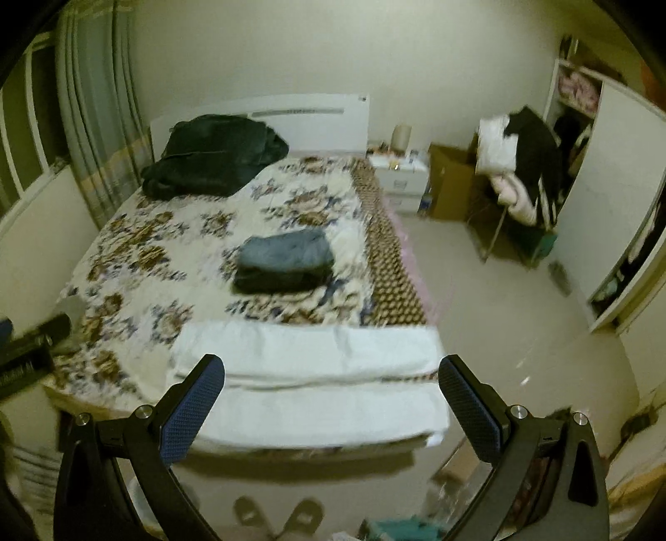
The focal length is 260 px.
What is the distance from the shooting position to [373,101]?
61.54 inches

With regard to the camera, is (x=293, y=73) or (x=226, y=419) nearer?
(x=226, y=419)

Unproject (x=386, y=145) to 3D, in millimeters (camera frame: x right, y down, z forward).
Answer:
(447, -1105, 1840)

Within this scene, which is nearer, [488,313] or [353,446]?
[353,446]

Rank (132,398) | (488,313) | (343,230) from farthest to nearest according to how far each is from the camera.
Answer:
(488,313) > (343,230) > (132,398)

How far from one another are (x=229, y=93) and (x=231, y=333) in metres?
1.753

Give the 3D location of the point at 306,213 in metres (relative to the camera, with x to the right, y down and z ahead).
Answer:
(-0.119, -0.310, 1.137)

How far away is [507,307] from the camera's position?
4.681ft

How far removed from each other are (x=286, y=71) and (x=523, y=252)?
7.867 feet

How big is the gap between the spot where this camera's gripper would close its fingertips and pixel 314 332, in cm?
60.3

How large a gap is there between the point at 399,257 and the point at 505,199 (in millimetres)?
1032

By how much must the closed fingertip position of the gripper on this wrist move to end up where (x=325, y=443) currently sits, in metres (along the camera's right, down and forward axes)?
(-0.018, 0.364, 0.406)

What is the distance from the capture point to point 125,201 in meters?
1.370

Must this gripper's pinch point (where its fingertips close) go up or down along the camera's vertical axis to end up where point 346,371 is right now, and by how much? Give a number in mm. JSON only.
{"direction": "down", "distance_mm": 203}

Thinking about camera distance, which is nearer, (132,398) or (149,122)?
(132,398)

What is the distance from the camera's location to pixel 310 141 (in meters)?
1.697

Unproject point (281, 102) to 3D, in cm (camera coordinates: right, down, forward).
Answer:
(-36.6, -129.6, 149.4)

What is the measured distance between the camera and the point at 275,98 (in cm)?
146.9

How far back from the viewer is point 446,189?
176.6cm

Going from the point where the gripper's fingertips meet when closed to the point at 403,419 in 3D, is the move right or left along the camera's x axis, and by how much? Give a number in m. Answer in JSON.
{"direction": "right", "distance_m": 0.184}

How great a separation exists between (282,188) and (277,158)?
442 millimetres

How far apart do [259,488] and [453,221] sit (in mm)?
2288

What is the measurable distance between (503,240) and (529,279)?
481 millimetres

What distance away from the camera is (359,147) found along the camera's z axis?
1.765 m

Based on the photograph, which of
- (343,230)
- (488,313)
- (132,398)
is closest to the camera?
(132,398)

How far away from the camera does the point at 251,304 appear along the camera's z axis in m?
0.780

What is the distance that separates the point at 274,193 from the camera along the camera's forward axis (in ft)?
4.162
